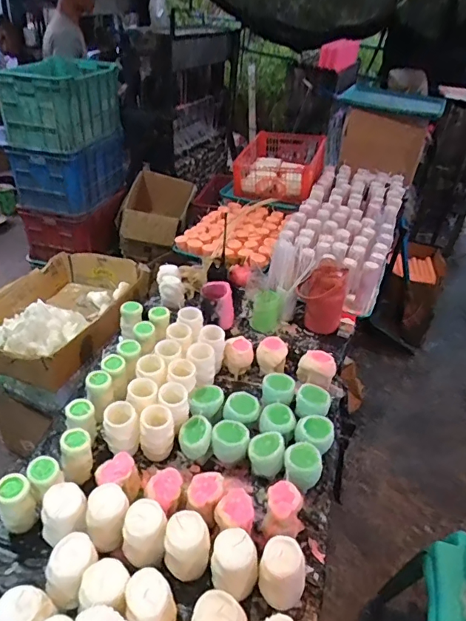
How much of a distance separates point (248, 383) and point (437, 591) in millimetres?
621

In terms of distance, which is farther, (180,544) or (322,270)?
(322,270)

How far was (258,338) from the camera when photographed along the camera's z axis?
1.20 metres

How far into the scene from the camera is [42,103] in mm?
1699

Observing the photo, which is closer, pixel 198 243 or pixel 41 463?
pixel 41 463

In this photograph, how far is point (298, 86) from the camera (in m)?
2.60

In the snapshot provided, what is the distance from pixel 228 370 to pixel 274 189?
2.817 ft

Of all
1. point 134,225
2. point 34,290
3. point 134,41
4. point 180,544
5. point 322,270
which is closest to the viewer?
point 180,544

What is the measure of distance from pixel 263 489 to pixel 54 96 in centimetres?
153.8

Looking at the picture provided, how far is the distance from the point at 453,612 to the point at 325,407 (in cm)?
52.8

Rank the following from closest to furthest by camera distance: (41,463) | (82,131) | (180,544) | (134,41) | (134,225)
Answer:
(180,544), (41,463), (82,131), (134,225), (134,41)

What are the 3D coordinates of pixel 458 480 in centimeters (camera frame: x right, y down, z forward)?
(81.1, 61.2, 165.5)

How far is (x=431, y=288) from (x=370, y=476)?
1077mm

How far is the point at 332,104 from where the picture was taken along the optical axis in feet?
8.50

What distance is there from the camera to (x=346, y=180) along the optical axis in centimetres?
177.8

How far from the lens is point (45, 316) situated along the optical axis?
1216 mm

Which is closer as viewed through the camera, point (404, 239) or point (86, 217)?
point (86, 217)

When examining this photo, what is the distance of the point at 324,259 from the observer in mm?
1177

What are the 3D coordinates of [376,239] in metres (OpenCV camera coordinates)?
(0.425, -0.209, 1.363)

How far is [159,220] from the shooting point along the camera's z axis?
205.4 centimetres

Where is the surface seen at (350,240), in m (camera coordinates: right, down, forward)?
(0.344, -0.205, 1.353)

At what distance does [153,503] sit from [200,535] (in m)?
0.09

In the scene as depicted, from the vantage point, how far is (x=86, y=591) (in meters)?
0.62
